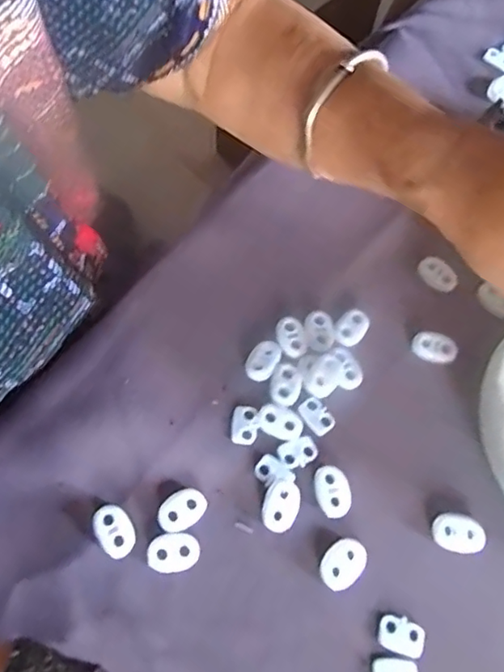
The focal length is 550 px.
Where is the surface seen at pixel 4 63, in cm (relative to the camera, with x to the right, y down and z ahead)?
(-10.2, -11.2, 20.7)

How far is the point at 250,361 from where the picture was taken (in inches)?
11.38

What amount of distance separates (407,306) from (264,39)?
0.162 meters

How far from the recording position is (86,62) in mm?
243

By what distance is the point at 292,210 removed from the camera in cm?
32.8

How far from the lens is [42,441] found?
261 mm

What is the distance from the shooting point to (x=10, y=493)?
0.255 metres

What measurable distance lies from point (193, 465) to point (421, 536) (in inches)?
4.34

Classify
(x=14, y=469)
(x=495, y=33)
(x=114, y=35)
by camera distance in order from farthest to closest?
(x=495, y=33) > (x=14, y=469) > (x=114, y=35)

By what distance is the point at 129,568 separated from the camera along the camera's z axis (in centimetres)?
25.0

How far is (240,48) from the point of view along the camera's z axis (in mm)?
253

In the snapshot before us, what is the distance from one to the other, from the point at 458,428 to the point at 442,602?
0.081 m

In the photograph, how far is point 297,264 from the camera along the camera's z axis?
1.051 feet

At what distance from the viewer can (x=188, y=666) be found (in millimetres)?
241

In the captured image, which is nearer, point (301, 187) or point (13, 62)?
point (13, 62)

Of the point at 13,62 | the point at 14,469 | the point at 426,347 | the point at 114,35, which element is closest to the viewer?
the point at 13,62

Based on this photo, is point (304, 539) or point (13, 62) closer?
point (13, 62)

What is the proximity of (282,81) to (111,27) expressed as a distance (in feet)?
0.260

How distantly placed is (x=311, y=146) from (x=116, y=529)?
192mm

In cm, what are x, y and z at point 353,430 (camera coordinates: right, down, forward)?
(4.8, 4.6, 28.9)

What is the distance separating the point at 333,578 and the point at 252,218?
0.629 feet

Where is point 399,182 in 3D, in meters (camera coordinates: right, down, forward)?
(0.050, -0.055, 0.200)

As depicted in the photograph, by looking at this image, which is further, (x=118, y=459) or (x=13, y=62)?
(x=118, y=459)
